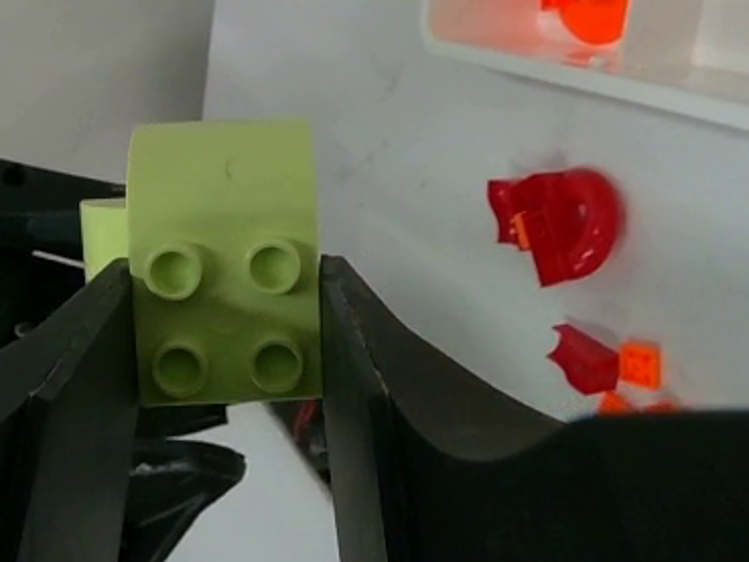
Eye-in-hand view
> distance from the yellow-green curved lego located at [224, 254] to the small orange lego located at [638, 356]?
About 9.9 inches apart.
> how long the yellow-green curved lego located at [224, 254] in real life
close to 1.9 inches
> Could a parallel gripper set to 2 inches close around the yellow-green curved lego located at [224, 254]?
Yes.
> In this picture, how far from the camera is the yellow-green curved lego located at [224, 254]?
The camera is 5.4 inches from the yellow-green curved lego located at [224, 254].
